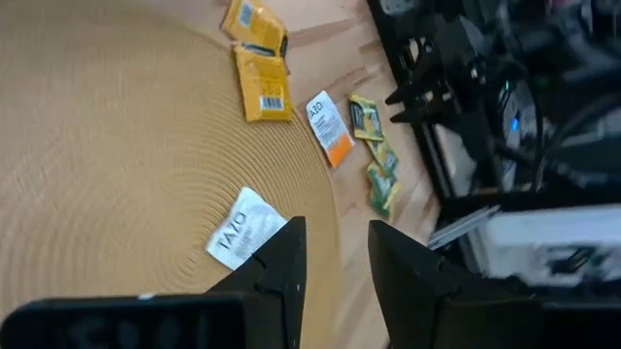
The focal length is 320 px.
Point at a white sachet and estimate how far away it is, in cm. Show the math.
Pixel: (245, 230)
Opposite edges: (217, 259), (266, 203)
Size in pixels = √((266 − 217)² + (259 − 203)²) = 74 px
Physical size ≈ 6.5 cm
Depth = focal length × physical size ÷ size in pixels = 320 × 6.5 ÷ 74 = 28.1 cm
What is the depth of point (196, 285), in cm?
22.9
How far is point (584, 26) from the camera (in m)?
0.299
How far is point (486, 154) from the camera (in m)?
0.346
